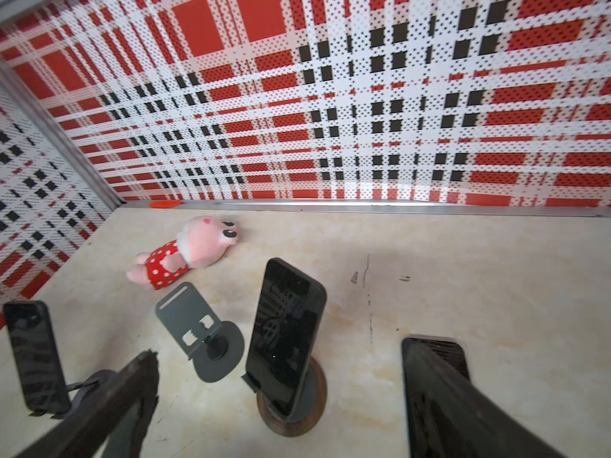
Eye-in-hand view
If depth keying removed only the more distant of the pink plush toy and the phone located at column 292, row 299, would the phone stay in the picture?
=> yes
Within the frame, could more equal-width items be lined up side by side to the right of the pink plush toy than to its left?
=> yes
To look directly at the pink plush toy, should a person facing the camera head-on turn right or left?
=> right
Under the convention that brightness falls off with distance from the lens in a depth image, which object shows up more brightly, the phone or the pink plush toy?
=> the phone
